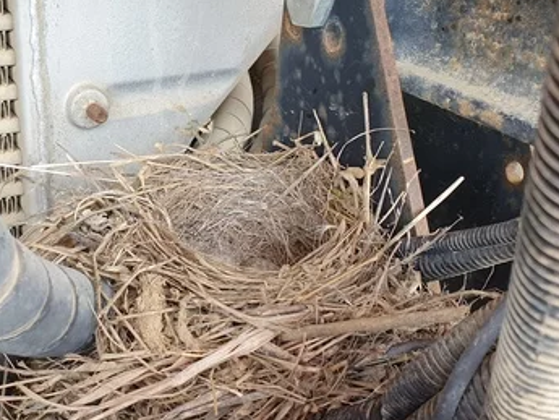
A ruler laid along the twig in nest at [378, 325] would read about 7.7 centimetres.
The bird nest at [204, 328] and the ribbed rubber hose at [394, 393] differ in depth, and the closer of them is the ribbed rubber hose.
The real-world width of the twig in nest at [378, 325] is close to 0.7 centimetres.
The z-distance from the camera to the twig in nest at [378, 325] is 55.6 centimetres.
